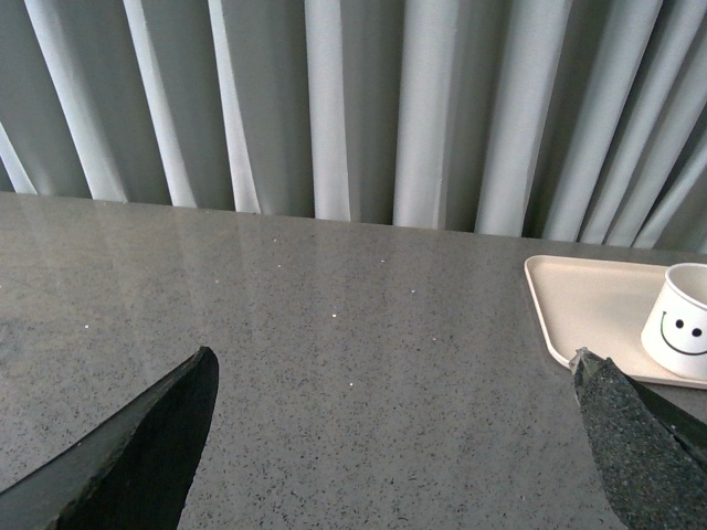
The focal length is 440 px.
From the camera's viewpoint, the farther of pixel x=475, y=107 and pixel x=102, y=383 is pixel x=475, y=107.
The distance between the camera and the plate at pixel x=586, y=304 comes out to fifty-three centimetres.
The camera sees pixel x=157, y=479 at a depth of eight centimetres.
